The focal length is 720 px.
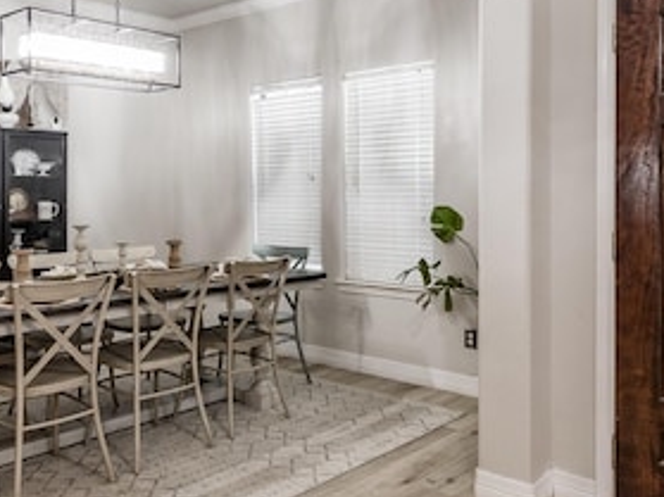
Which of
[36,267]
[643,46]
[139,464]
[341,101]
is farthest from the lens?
[341,101]

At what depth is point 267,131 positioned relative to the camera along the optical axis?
19.1ft

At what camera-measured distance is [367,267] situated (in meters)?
5.32

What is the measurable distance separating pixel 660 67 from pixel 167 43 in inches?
112

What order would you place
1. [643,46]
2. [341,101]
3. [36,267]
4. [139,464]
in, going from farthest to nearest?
[341,101], [36,267], [139,464], [643,46]

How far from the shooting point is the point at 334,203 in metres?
5.44

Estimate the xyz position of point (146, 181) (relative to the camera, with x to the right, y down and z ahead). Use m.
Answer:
(-1.64, -0.60, 6.18)

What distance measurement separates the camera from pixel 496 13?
9.91 ft

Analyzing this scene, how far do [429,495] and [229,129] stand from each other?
3.72 meters

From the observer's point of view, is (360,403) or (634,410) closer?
(634,410)

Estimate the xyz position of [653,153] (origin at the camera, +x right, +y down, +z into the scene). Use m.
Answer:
(1.24, -0.38, 2.85)

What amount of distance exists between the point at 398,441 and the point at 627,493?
1202 mm

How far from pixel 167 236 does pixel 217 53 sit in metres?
1.69

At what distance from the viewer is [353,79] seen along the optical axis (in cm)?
525

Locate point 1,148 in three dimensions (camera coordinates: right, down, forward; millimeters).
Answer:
(-2294, -697, 4770)

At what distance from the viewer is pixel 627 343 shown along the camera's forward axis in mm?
2995

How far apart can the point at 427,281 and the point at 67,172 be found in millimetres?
2870

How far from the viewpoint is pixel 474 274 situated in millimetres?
4757

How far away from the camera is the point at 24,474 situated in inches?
133

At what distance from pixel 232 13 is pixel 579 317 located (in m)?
4.07

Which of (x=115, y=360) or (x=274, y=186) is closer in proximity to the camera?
(x=115, y=360)

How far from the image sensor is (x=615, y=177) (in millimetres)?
2964

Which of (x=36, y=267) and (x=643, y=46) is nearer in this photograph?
(x=643, y=46)
